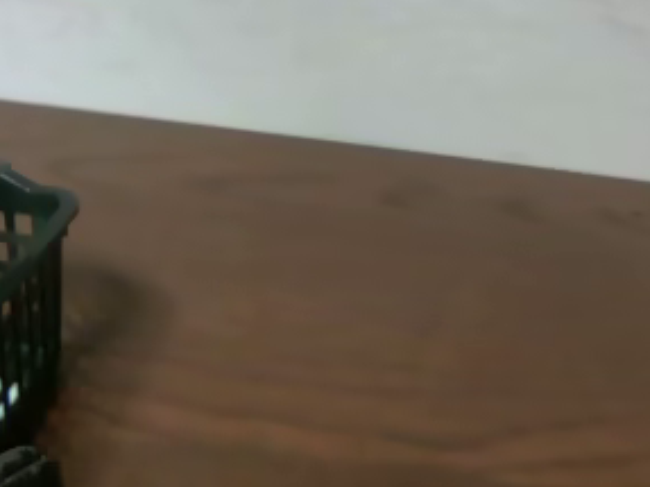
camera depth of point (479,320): 417 millimetres.
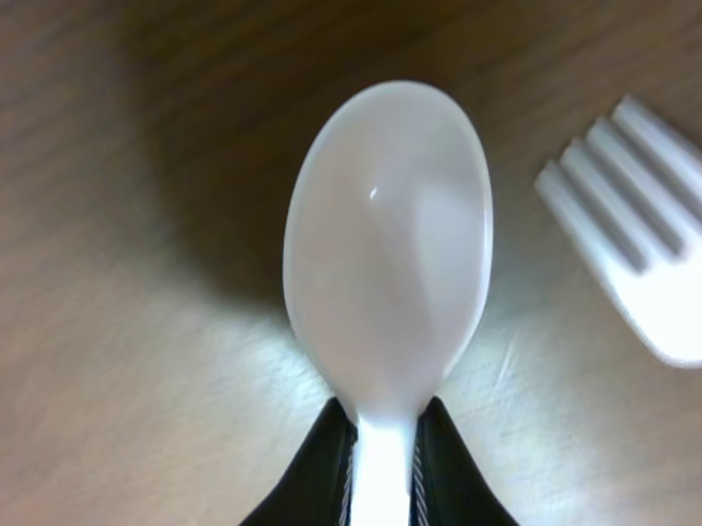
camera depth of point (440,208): 78 millimetres.
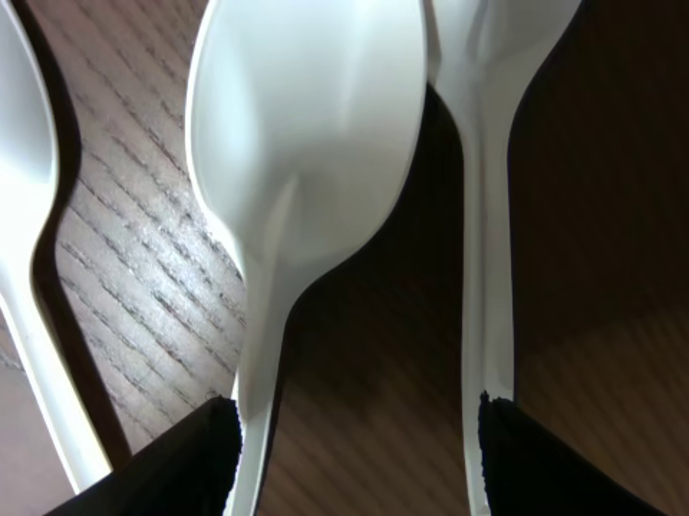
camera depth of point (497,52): 80 millimetres.
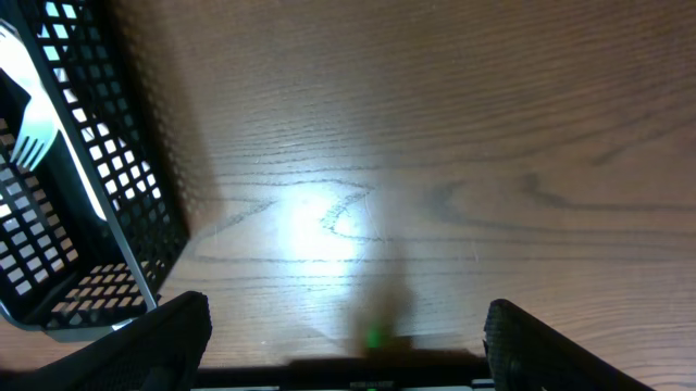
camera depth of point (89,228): 324 millimetres.
